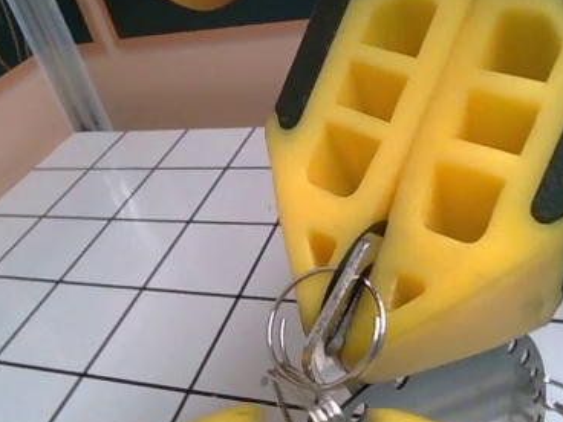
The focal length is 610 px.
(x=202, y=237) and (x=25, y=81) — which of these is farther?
(x=25, y=81)

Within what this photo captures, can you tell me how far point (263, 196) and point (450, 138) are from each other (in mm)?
556

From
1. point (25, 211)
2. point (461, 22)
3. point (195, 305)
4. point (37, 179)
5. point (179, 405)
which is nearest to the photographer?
point (461, 22)

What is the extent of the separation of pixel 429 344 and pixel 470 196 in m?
0.02

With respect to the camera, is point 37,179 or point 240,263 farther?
point 37,179

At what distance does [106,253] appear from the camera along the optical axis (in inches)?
24.73

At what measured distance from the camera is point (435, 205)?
91 millimetres

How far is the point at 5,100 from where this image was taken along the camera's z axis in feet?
2.71

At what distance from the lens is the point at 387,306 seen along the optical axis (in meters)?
0.09

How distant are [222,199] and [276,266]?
0.14 m

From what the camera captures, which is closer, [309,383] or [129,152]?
[309,383]

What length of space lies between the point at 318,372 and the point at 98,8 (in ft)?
2.76

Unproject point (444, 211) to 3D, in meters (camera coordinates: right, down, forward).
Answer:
(0.025, 0.000, 0.093)

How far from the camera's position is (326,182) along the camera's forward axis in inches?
3.98

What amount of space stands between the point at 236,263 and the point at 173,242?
8.6cm

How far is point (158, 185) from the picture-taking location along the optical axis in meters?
0.71

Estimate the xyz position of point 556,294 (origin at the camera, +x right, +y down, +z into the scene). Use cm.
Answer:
(4.4, 1.3, 9.4)

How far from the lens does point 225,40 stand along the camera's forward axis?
2.609 ft

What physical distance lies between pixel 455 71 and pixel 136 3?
792 millimetres

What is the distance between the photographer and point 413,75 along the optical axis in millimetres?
92

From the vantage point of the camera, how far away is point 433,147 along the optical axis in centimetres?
8.9

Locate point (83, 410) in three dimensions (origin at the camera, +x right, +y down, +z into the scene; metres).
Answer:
(-0.151, 0.152, 0.464)

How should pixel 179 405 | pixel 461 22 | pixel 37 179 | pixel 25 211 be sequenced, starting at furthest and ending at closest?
pixel 37 179 → pixel 25 211 → pixel 179 405 → pixel 461 22
